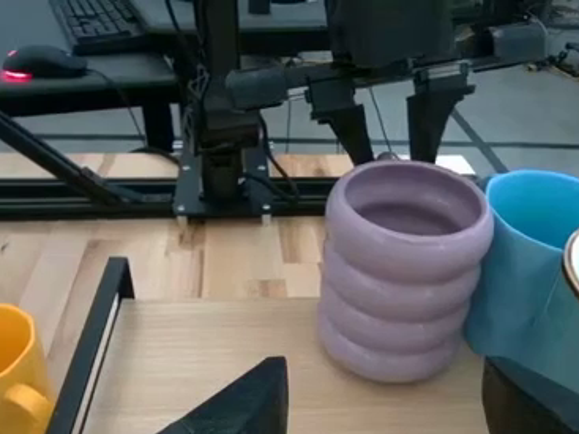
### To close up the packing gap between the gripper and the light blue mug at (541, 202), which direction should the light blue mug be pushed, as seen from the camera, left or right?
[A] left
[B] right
[A] left

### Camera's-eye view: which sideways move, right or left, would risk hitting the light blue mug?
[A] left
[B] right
[B] right

